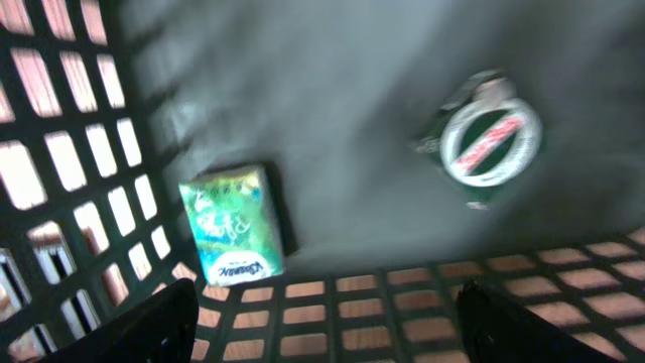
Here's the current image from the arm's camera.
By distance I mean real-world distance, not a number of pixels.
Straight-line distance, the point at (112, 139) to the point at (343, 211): 15.0 centimetres.
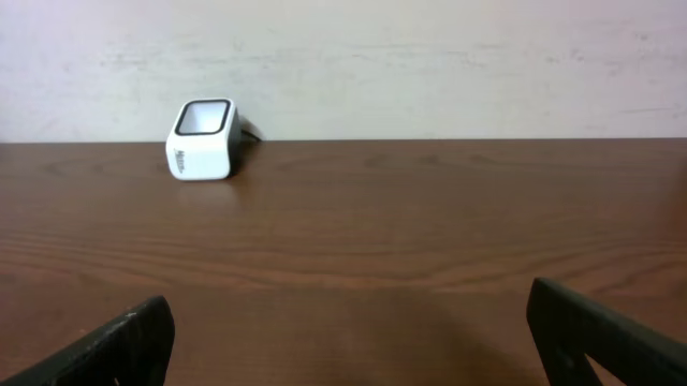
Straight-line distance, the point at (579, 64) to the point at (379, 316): 50.0 centimetres.
